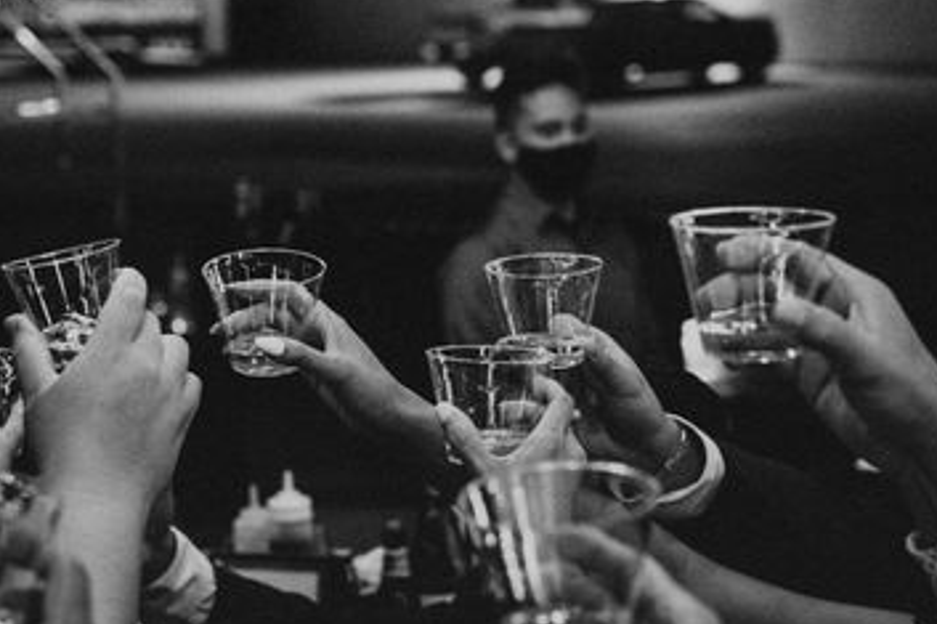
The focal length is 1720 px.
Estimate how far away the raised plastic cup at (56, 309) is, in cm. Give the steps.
Edge pixels: (60, 249), (60, 371)
Actual size ≈ 14.9 cm
Apparent size = 371 - 249 = 122 px
Depth = focal length * actual size / apparent size = 1720 * 14.9 / 122 = 210.1 cm
